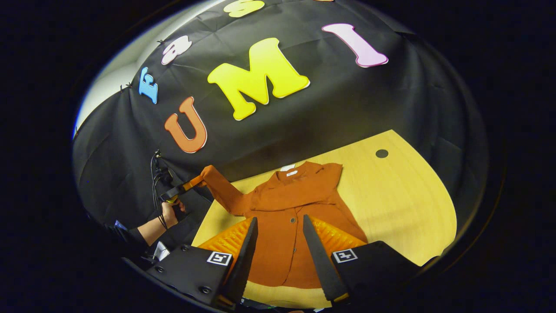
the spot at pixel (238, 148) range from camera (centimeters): 68.4
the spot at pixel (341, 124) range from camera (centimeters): 55.0
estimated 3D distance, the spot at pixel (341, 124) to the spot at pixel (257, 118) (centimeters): 36.8
